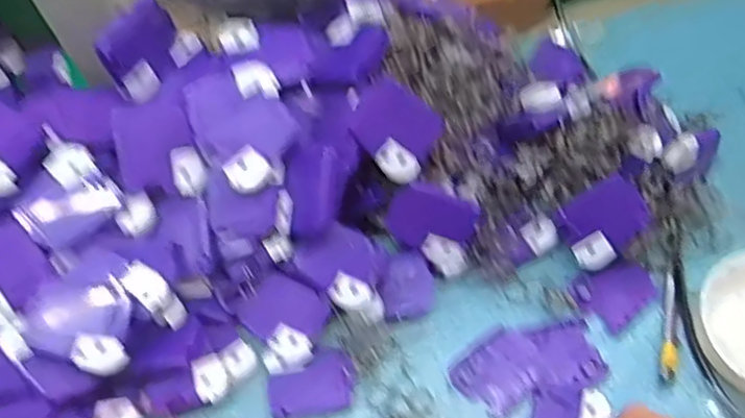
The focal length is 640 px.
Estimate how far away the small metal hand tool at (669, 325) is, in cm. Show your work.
Edges: (669, 271), (668, 383)
Physical span across the line of sight ≈ 8.3 cm
Span in pixels = sqrt((669 - 668)^2 + (383 - 271)^2) = 112 px
Distance from the camera = focal length * physical span / span in pixels = 640 * 8.3 / 112 = 47.4 cm
